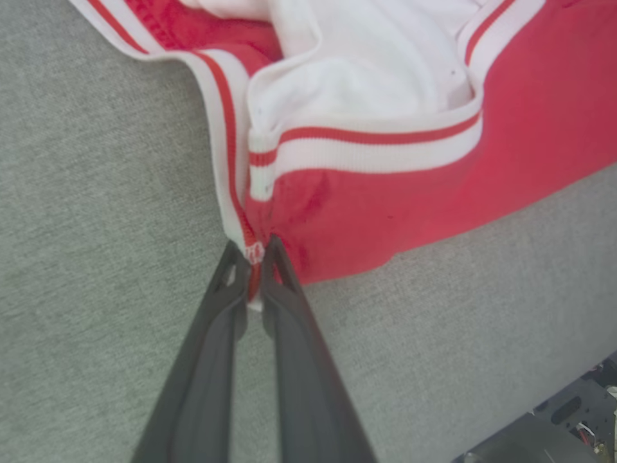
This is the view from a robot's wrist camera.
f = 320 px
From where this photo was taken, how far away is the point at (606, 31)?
Close to 6 inches.
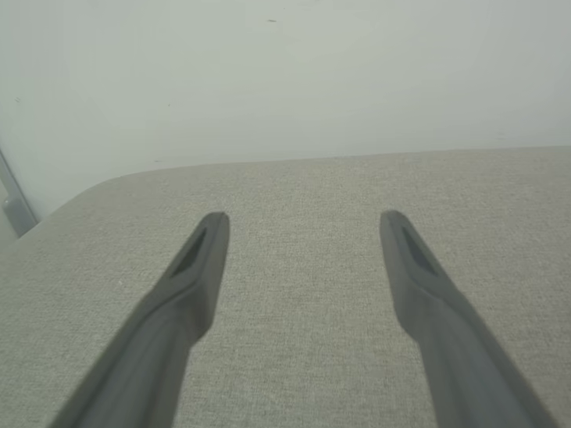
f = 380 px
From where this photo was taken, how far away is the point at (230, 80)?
Close to 26 inches.
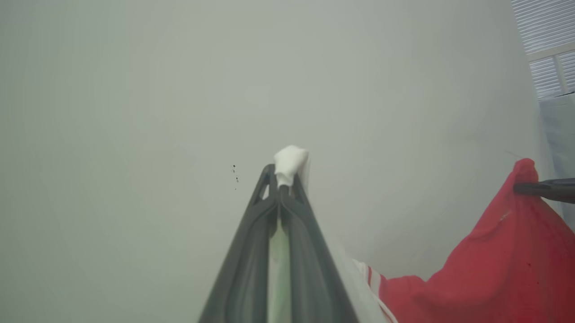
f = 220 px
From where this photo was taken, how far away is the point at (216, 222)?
Close to 18 inches.
